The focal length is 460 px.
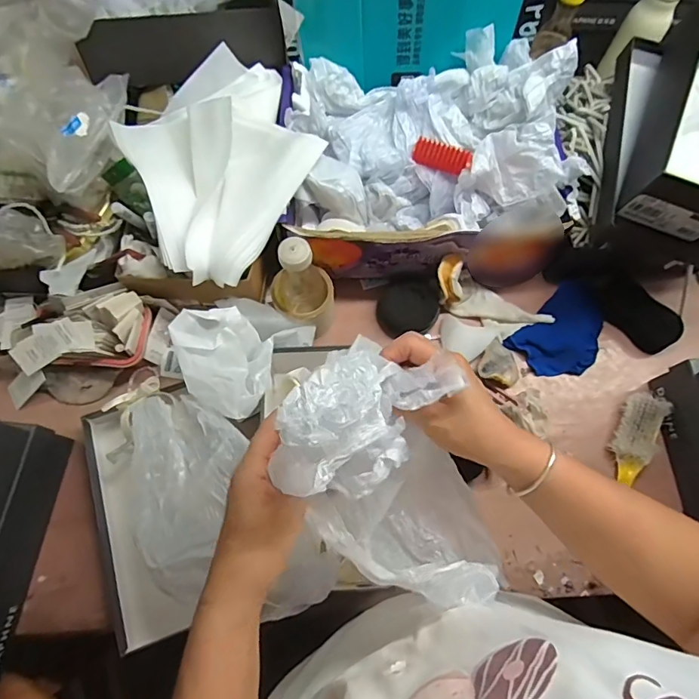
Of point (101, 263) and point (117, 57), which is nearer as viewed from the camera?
point (101, 263)

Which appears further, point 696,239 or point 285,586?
point 696,239

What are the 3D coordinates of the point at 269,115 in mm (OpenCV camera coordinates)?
(-115, -338, 661)

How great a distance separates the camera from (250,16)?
670mm

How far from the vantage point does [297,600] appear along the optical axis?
0.481 metres

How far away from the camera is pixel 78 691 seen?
1.047 meters

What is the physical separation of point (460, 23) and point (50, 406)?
0.787 meters

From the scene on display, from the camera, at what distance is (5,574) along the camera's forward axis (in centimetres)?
54.2

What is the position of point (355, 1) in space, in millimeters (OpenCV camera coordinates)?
(8, -465, 612)

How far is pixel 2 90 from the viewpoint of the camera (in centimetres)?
62.5

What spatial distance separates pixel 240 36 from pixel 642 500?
0.770 metres

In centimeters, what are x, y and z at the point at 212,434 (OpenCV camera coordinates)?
(-16.5, 10.3, 55.2)

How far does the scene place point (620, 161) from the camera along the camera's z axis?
593 mm

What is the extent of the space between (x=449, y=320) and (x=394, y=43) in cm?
40.7

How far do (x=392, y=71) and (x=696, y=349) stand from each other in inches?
25.19

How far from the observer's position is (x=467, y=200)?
64.3cm

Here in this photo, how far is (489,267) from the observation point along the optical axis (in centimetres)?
70.6

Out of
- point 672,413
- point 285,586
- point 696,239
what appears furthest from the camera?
point 672,413

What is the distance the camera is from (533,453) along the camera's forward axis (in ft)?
1.187

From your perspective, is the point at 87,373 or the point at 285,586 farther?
the point at 87,373

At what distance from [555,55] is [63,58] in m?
0.672

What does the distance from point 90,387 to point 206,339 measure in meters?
0.238

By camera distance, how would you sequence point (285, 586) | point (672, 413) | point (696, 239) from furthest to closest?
point (672, 413) → point (696, 239) → point (285, 586)
